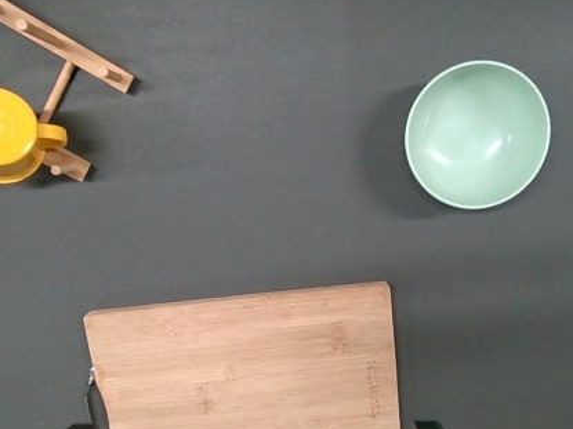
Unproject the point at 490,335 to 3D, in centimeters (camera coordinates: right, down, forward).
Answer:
(22.5, 13.4, 57.9)

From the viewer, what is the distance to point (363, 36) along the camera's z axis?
21.31 inches

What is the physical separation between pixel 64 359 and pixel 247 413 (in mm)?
215

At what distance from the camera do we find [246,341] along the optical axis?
0.570 metres

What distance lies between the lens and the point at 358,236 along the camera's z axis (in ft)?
1.861

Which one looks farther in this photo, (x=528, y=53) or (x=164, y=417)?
(x=164, y=417)

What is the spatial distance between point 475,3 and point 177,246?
1.272 ft

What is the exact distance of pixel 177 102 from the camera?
552 mm

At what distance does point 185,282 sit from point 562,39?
0.457 meters

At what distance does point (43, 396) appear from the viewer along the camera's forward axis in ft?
1.959

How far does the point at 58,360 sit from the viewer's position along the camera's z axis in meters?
0.591

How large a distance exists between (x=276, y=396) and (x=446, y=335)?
199mm

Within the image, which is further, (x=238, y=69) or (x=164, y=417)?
(x=164, y=417)

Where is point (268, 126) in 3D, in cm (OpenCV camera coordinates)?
(-1.8, -8.9, 55.4)

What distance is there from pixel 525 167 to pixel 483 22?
15.0 centimetres

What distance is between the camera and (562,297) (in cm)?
57.2

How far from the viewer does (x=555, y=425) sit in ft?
1.940

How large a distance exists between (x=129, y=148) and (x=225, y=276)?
0.548 ft

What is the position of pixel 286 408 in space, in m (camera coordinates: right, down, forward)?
(0.000, 0.217, 0.580)

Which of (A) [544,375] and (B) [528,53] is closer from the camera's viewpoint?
(B) [528,53]

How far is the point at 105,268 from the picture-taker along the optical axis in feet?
1.890
